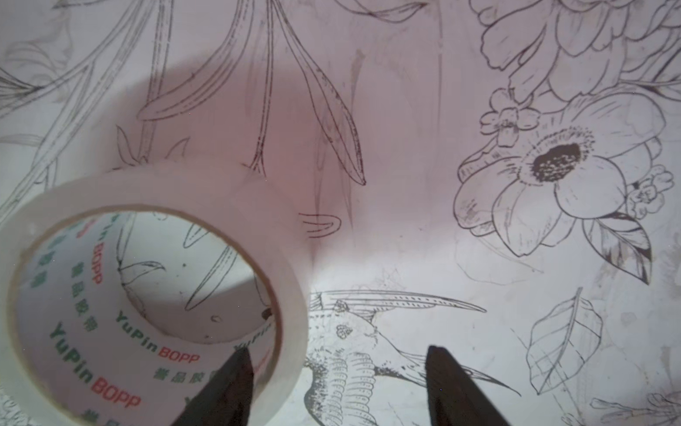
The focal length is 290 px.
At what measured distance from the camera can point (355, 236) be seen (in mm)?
136

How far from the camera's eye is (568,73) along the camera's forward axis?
12.3cm

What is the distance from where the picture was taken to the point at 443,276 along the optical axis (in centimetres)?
14.4

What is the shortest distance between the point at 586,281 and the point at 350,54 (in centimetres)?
15.5

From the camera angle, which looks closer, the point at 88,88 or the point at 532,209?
the point at 88,88

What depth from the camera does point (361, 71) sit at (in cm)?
11.8

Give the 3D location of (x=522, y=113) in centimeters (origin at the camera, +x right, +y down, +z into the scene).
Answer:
(7.9, -4.1, 12.6)

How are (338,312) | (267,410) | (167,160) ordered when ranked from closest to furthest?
(267,410), (167,160), (338,312)

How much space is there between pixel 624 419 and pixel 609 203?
12.5 centimetres

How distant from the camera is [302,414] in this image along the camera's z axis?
6.26 inches

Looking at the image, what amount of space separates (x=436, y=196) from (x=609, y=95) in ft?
0.281

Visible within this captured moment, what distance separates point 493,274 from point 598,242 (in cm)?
5.4

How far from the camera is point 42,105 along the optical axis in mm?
114

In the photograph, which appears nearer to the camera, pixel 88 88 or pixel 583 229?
pixel 88 88

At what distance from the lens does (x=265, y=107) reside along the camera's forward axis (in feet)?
0.392

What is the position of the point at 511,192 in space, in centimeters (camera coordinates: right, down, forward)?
(7.9, -0.9, 13.5)

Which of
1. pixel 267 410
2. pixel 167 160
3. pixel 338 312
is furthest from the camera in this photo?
pixel 338 312

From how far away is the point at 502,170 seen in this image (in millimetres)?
132

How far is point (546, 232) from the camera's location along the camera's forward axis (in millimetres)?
141

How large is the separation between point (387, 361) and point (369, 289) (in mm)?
40

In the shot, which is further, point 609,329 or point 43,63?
point 609,329

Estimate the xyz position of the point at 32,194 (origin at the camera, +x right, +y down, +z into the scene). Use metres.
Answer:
(-0.129, -0.007, 0.123)

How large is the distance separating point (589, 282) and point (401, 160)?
0.377 ft
